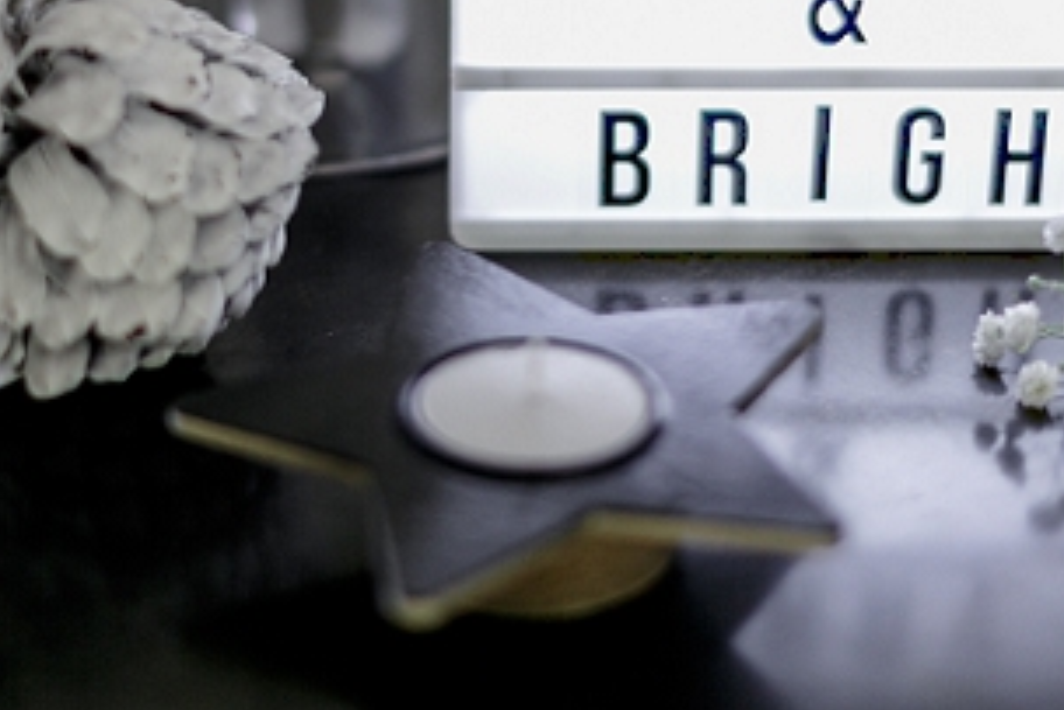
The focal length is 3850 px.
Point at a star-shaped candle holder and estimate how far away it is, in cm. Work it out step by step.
Location: (530, 442)
Opposite edges: (173, 428), (831, 519)
Size in the image = √((831 − 173)² + (519 − 428)²) = 664 px
True size ≈ 10.2 cm
Distance = focal length × true size / size in the image = 3850 × 10.2 / 664 = 59.1 cm
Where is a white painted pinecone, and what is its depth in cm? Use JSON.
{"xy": [47, 138], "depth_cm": 62.9}
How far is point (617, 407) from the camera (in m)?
0.594
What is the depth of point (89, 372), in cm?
64.1
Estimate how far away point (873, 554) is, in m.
0.607
